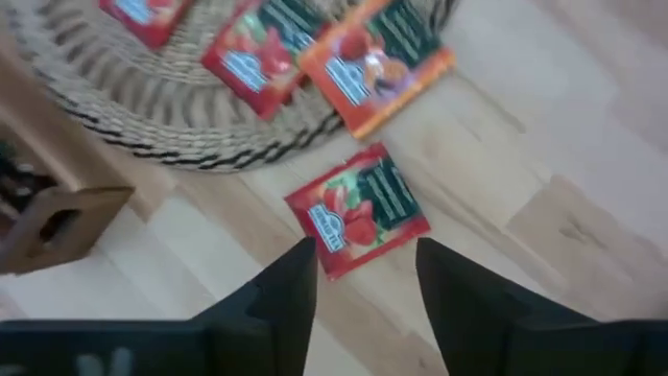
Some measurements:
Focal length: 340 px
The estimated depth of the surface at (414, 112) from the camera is 21.7 cm.
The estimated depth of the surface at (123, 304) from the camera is 26.4 cm.
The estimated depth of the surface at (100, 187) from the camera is 23.2 cm.
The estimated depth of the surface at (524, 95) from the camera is 20.5 cm.
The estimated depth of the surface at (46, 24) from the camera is 27.0 cm.
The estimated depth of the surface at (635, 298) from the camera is 19.6 cm.
